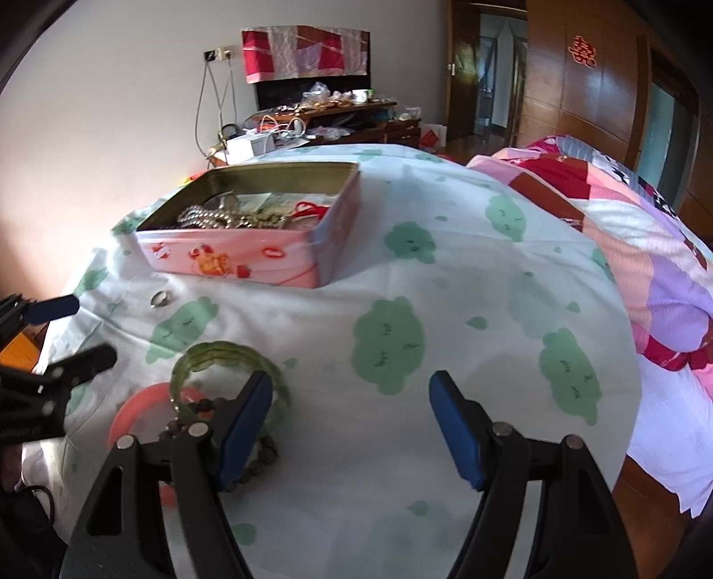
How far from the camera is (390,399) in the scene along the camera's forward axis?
5.17 inches

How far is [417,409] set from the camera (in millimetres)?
126

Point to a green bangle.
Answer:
(210, 354)

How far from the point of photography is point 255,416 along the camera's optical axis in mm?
89

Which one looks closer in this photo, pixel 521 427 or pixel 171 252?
pixel 521 427

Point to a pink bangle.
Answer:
[134, 405]

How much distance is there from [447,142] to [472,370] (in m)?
3.240

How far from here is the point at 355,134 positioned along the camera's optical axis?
1.386 meters

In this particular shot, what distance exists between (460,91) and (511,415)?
3549mm

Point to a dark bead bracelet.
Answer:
[268,450]

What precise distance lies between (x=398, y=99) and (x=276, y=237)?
245.4 centimetres

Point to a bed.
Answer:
(646,214)

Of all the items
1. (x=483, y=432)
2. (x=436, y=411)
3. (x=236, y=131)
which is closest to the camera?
(x=483, y=432)

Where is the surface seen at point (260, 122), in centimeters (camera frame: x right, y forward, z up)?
(-49.8, 124.3, 102.6)

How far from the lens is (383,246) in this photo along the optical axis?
0.734 ft

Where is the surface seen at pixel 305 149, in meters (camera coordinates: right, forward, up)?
(-0.072, 0.408, 0.261)

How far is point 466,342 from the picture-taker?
15.1 centimetres

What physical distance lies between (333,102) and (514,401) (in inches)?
61.36

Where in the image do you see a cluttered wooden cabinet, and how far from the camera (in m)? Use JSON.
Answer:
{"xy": [321, 120], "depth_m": 1.292}

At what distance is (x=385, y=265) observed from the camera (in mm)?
206

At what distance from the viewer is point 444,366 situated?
142mm

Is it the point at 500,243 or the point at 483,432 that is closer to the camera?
the point at 483,432

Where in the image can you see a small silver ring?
[161, 298]
